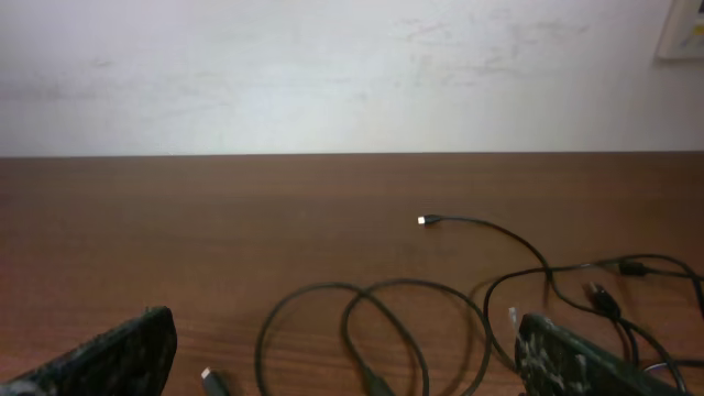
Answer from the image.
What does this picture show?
Dark cables with connectors lie looped across a brown surface in front of a pale wall, with two dark gripper fingers at the bottom edge.
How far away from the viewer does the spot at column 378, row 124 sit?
609 mm.
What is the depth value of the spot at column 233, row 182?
575 mm.
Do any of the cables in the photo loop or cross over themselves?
Yes, they do.
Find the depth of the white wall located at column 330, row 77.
582 mm.
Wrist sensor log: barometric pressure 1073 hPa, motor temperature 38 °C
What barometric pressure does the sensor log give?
1073 hPa
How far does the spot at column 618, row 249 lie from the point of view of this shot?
369 mm.
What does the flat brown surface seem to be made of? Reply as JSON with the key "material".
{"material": "wood"}
